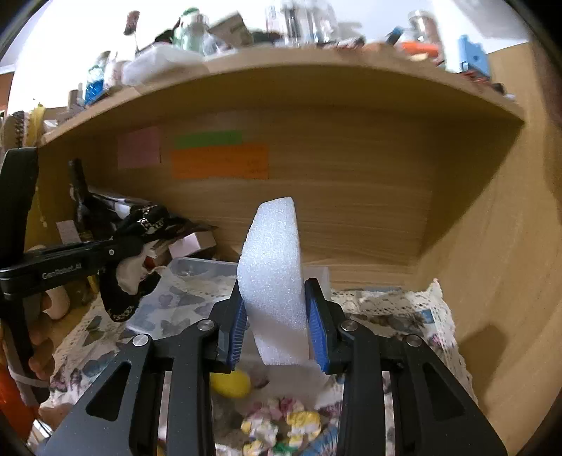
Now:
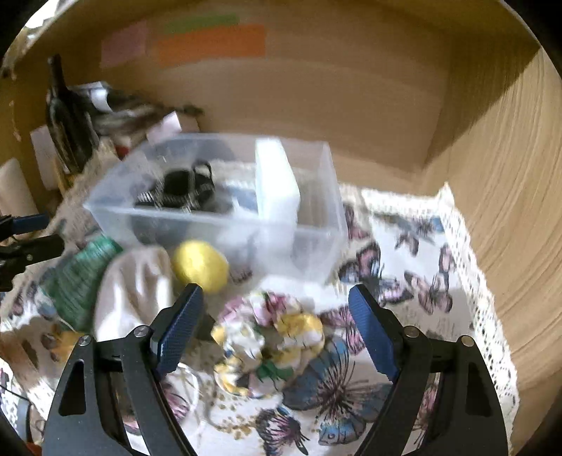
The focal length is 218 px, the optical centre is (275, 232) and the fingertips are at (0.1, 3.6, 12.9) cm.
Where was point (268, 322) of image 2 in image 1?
[281, 417]
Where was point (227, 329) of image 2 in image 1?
[252, 423]
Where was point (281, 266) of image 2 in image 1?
[290, 379]
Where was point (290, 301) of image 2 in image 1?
[296, 403]
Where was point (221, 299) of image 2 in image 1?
[246, 401]
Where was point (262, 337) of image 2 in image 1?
[276, 426]
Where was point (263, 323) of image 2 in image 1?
[277, 418]
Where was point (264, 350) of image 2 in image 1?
[277, 435]
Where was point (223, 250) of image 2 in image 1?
[245, 368]
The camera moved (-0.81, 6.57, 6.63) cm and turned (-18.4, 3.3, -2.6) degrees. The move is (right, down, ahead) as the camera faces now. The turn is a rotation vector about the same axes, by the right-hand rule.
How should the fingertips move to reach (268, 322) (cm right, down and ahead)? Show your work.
Same point in image 1: (281, 417)
Lens distortion: too large to triangulate
Estimated depth ≈ 15.6 cm
Right of the camera ≈ -0.5 cm
Down from the camera ≈ 6.8 cm
Offset = (right, down, depth) - fingertips = (-0.5, 6.8, 15.6) - (0.1, 3.6, 12.9) = (-0.6, 3.2, 2.7) cm
Between the fingers? no
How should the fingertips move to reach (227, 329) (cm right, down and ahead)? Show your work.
Same point in image 1: (252, 423)
Lens distortion: too large to triangulate
Estimated depth ≈ 14.2 cm
Right of the camera ≈ -3.4 cm
Down from the camera ≈ 6.9 cm
Offset = (right, down, depth) - fingertips = (-3.4, 6.9, 14.2) - (0.1, 3.6, 12.9) = (-3.5, 3.3, 1.3) cm
Between the fingers? no
